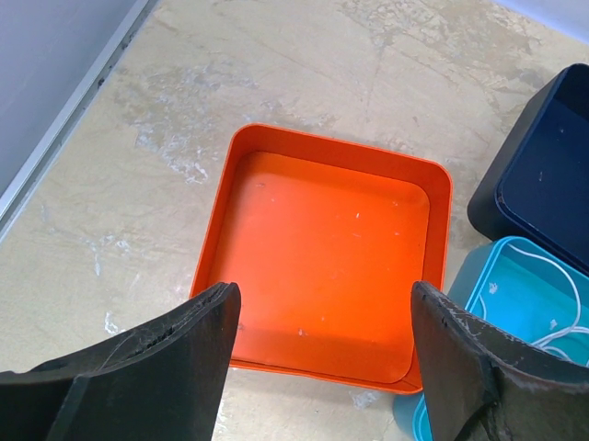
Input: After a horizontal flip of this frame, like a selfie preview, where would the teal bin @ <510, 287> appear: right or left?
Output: left
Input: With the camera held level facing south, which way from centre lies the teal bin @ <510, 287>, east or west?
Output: west
